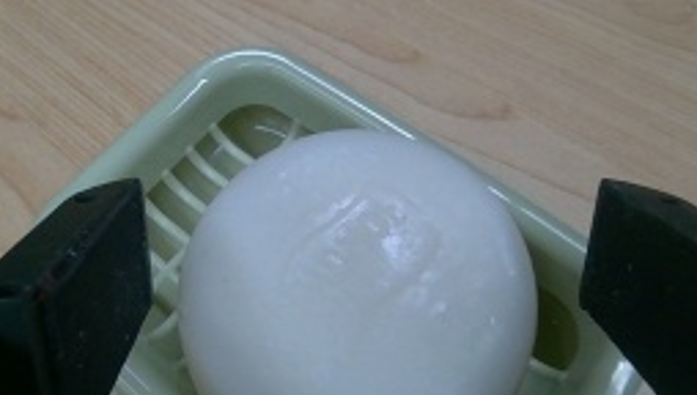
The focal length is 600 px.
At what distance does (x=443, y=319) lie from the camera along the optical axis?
0.327 feet

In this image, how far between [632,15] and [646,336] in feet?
0.478

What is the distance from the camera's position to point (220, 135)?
15.4 centimetres

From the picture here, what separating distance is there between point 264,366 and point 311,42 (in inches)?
4.85

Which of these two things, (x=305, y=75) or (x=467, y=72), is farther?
(x=467, y=72)

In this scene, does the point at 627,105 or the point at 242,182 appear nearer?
the point at 242,182

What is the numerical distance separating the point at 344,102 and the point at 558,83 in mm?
77

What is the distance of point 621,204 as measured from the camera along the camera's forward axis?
0.294ft

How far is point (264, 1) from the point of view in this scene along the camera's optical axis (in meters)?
0.201

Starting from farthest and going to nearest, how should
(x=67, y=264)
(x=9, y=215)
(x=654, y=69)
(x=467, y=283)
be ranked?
(x=654, y=69), (x=9, y=215), (x=467, y=283), (x=67, y=264)

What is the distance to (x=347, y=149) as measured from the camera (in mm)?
114

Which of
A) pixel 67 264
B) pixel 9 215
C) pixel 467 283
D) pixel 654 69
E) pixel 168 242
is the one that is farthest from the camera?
pixel 654 69

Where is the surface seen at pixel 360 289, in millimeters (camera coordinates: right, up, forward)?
(2, -16, 102)

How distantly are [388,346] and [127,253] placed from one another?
0.044 meters

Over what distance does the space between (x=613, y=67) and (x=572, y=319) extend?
3.72 inches

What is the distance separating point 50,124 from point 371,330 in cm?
13.3

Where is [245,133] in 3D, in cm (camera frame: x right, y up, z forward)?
(-2.7, 1.7, 15.7)

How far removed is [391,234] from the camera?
10.6 cm

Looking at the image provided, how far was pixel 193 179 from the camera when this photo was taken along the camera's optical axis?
0.150 m

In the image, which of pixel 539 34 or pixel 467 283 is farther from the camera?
pixel 539 34

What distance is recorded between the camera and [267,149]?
15.7 centimetres

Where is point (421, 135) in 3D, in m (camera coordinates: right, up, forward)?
(0.016, 0.014, 0.138)

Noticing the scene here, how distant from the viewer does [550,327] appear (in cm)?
13.3
